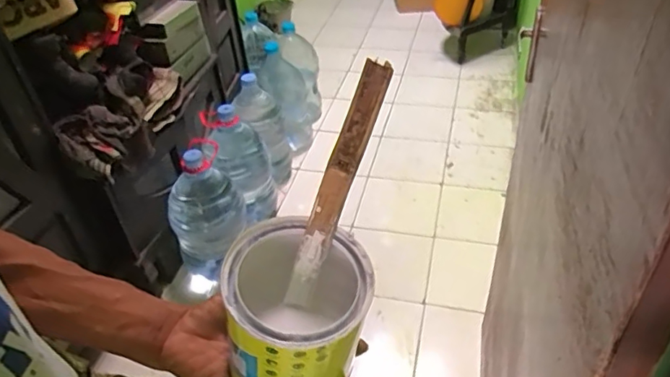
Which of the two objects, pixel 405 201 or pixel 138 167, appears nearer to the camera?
pixel 138 167

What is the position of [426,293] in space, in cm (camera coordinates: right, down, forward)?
(30.2, 34.8, 173.6)

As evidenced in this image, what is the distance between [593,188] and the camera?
1.570ft

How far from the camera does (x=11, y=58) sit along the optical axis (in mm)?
1242

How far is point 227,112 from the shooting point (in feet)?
6.091

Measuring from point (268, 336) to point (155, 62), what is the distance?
164.5cm

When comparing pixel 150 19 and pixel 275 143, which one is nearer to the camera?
pixel 150 19

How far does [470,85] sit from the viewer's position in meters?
2.757

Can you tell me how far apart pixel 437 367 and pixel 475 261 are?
17.33 inches

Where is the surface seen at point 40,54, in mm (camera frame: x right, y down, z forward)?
(-766, -349, 1365)

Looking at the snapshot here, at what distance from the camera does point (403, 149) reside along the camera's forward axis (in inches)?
94.48

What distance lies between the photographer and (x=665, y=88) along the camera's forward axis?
344 millimetres

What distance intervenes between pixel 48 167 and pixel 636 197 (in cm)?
136.0

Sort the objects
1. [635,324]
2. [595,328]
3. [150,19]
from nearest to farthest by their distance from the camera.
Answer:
[635,324], [595,328], [150,19]

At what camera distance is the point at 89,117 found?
4.739 ft

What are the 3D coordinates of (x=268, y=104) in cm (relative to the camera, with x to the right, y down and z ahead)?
(-26.6, -33.8, 210.7)

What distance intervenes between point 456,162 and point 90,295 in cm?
199.9

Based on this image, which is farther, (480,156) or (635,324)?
(480,156)

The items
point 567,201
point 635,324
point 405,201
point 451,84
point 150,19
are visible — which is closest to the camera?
point 635,324

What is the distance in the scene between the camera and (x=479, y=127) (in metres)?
2.491

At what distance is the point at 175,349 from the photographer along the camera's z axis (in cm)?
43.7

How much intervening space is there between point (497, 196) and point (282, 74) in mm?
1079

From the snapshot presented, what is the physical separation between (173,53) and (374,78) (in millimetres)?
1613
